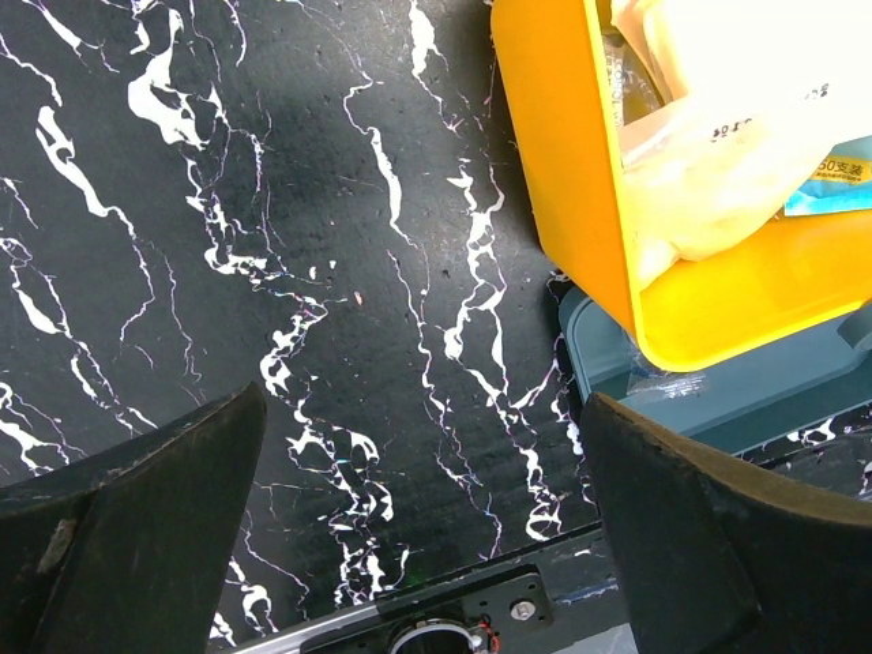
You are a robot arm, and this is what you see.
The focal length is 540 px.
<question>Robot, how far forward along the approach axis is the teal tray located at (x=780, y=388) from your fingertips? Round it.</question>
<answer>Still 0.13 m.</answer>
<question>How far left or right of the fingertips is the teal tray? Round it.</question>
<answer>For the teal tray: 0.25 m to the right.</answer>
